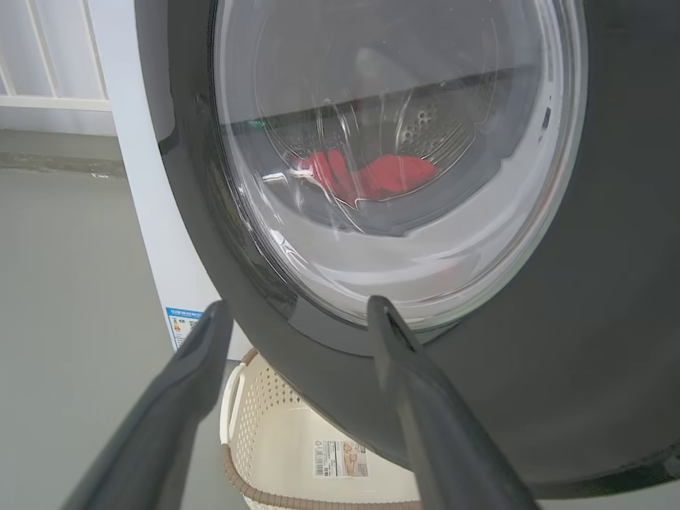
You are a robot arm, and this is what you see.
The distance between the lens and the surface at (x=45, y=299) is 0.653 metres.
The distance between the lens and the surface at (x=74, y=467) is 0.428 metres.
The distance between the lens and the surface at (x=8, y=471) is 0.409 metres.
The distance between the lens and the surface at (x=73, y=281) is 0.706 metres.
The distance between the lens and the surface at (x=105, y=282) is 0.715 metres.
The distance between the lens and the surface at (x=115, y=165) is 1.019 metres.
